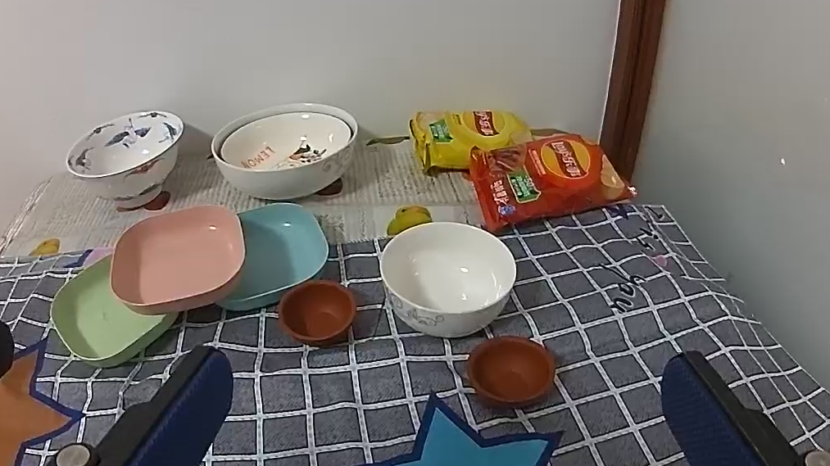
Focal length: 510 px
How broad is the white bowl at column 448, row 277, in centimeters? It's about 12 cm across.
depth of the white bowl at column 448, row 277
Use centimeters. Depth: 50 cm.
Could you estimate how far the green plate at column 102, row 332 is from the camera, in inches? The green plate at column 102, row 332 sits about 17 in away.
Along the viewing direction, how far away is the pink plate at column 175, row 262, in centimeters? I'd say 47 cm.
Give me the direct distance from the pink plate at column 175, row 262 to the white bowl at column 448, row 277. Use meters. I get 0.28 m.
